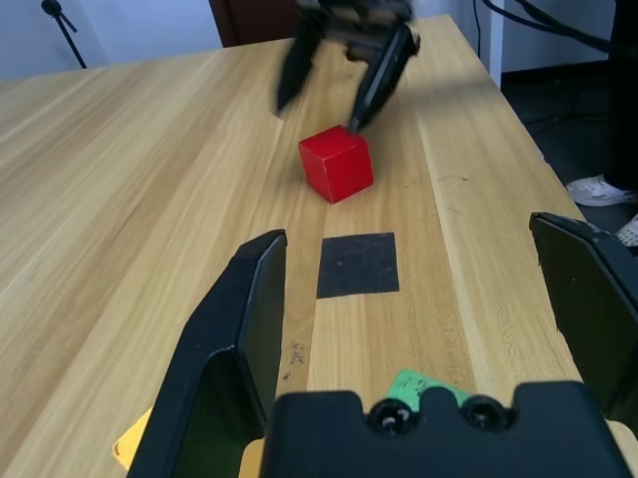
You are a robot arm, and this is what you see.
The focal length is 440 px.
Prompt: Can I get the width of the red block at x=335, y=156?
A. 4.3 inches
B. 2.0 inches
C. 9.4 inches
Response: B.

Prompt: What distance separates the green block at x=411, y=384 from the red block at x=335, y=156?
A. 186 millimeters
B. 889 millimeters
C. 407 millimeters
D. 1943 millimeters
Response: A.

